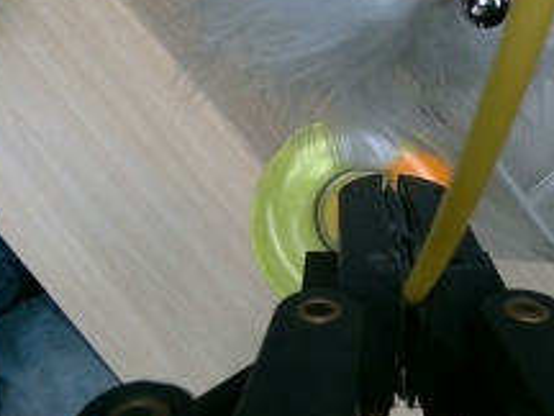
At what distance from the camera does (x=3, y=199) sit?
472 millimetres

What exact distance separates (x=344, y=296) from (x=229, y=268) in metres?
0.386

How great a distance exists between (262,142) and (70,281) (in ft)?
0.618

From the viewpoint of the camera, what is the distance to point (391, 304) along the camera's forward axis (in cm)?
8.2

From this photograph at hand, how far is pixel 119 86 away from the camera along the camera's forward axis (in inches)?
18.46

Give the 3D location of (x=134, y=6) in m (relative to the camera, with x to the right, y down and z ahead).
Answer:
(-0.116, -0.167, 0.471)

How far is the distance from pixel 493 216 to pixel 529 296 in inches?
9.65

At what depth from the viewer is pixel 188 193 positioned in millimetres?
462

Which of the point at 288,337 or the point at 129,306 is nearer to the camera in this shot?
the point at 288,337

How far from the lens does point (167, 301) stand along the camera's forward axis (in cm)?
46.1

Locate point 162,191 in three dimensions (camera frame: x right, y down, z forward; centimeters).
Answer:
(-9.0, -1.4, 46.4)

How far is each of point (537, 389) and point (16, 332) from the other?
550 millimetres

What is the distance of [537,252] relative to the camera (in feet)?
0.913

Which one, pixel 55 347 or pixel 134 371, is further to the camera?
pixel 55 347

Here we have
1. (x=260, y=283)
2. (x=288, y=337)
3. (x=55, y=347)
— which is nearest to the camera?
(x=288, y=337)

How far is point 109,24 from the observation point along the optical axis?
47.2cm

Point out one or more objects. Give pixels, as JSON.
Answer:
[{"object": "grey feather tuft", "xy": [311, 11]}]

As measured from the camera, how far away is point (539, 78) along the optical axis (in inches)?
17.49
